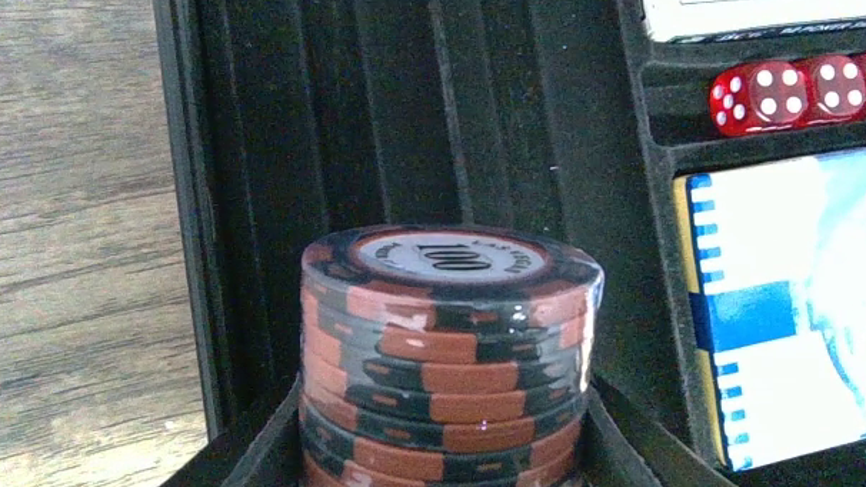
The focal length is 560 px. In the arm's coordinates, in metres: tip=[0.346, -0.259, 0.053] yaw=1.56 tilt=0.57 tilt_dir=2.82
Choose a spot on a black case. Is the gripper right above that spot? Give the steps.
Black case: at (403, 39)
Spot straight below the gripper: (439, 404)
Error right in the picture ≈ -0.001 m
Error up in the picture ≈ 0.076 m
Picture right, in the arm's axes = (cos(yaw), sin(yaw)) = (cos(1.56), sin(1.56)) = (0.011, 1.000)
Picture up, in the arm's axes = (-sin(yaw), cos(yaw)) = (-1.000, 0.011)
Move = error right * picture right + error up * picture up = -0.001 * (0.011, 1.000) + 0.076 * (-1.000, 0.011) = (-0.076, 0.000) m
Goal = tip + move = (0.346, -0.259) + (-0.076, 0.000) = (0.270, -0.259) m
Length of the move = sqrt((-0.076)^2 + 0.000^2) = 0.076 m
Lined up (within 0.02 m)? 0.076 >= 0.02, so no
